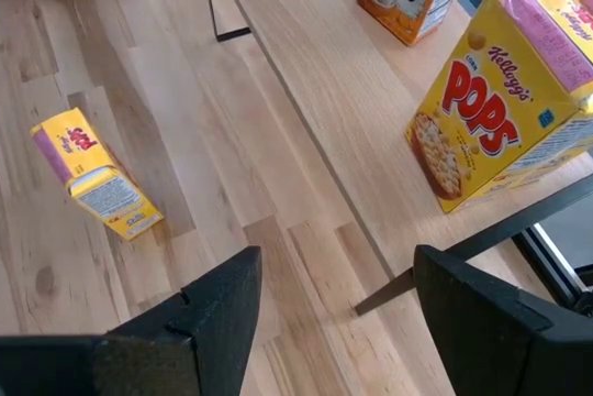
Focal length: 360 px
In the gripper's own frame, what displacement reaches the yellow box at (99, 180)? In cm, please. left by 17.2 centimetres, down by 2.7 centimetres, forward by 16.3 centimetres
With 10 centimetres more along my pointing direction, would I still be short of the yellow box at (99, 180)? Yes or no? yes
